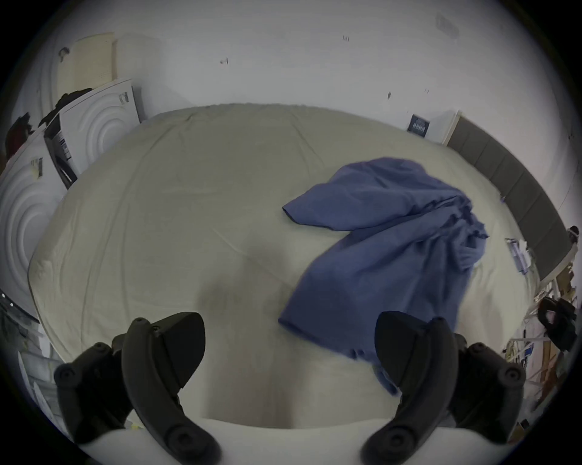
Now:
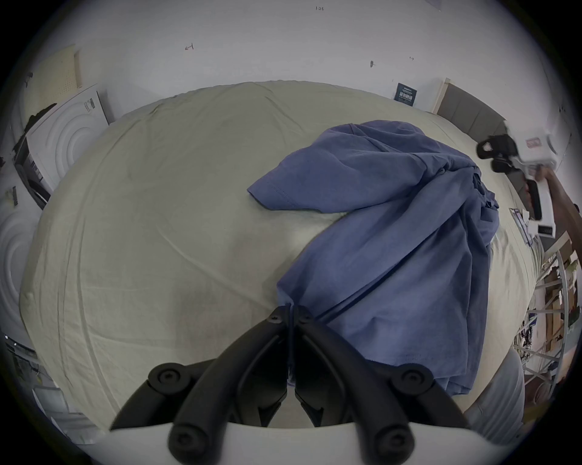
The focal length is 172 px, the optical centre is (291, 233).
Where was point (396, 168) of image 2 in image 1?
[392, 201]
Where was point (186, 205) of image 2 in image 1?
[232, 211]
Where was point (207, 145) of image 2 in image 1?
[246, 164]
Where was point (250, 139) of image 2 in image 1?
[282, 165]
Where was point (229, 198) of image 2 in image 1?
[267, 211]
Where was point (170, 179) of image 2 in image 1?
[216, 188]
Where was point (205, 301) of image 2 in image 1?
[246, 281]
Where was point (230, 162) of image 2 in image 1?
[266, 183]
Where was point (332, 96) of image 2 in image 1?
[351, 128]
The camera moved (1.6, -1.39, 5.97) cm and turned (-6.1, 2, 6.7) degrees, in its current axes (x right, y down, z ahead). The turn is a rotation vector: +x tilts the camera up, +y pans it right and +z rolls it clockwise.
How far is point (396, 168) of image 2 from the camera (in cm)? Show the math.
Match in image 1: (392, 201)
Lens distortion: too large to triangulate
Depth by eye ≈ 15.7 cm
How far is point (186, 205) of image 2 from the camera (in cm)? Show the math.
Match in image 1: (232, 211)
Lens distortion: too large to triangulate
Depth by eye ≈ 15.2 cm
